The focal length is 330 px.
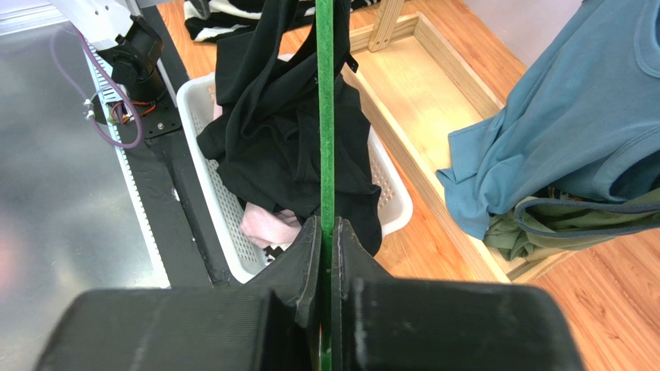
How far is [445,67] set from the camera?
0.724 metres

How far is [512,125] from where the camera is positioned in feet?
1.709

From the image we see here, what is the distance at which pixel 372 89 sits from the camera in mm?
626

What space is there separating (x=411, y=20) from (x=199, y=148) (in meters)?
0.549

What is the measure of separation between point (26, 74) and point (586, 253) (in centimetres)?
108.2

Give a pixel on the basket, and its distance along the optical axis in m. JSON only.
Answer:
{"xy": [198, 101], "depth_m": 0.540}

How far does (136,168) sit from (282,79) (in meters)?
0.343

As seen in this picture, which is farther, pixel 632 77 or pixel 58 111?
pixel 58 111

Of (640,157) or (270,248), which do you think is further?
(270,248)

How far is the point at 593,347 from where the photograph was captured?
516 mm

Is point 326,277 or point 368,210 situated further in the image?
point 368,210

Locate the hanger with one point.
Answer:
(326,115)

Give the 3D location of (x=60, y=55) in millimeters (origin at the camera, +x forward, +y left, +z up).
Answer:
(653, 526, 256)

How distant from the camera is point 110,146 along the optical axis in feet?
1.897

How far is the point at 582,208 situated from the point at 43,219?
0.741m

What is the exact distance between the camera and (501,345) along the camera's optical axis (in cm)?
3.0

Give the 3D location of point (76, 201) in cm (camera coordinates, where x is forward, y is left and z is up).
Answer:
(53.1, 40.3, -2.7)

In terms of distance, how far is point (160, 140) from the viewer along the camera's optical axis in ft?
1.937

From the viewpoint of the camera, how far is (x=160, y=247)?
0.513 metres
